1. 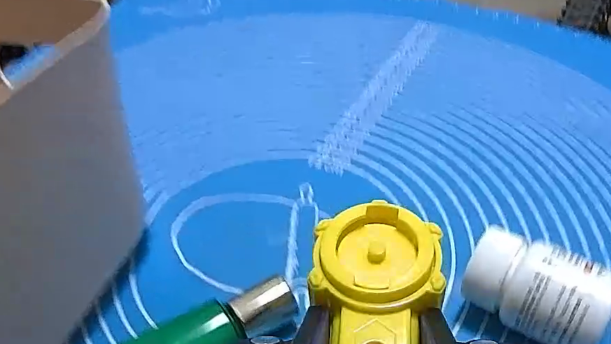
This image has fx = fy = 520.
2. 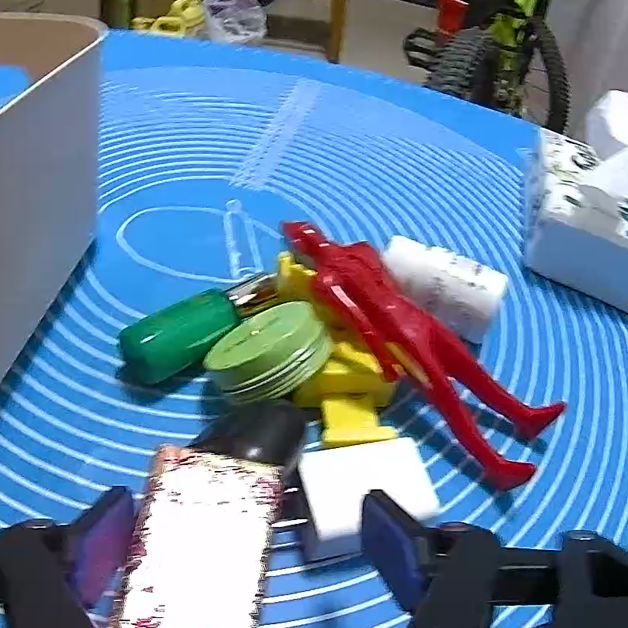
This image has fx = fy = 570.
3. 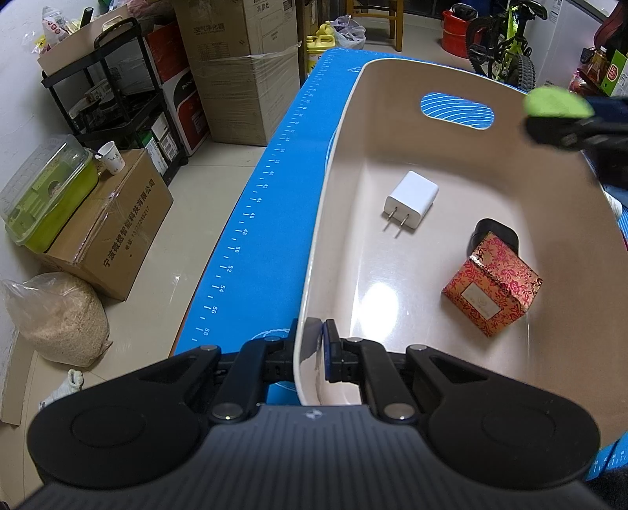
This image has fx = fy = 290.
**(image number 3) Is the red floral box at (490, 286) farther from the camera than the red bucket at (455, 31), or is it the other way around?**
The red bucket.

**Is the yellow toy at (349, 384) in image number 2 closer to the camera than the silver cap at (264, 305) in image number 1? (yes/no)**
No.

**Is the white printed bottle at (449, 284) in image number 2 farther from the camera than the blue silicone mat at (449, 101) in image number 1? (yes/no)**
No.

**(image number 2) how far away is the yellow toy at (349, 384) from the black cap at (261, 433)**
5.7 centimeters.

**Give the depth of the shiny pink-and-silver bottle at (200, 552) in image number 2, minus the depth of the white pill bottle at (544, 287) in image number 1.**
-4.6 centimeters.

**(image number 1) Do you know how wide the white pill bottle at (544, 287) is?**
3.9 centimeters.

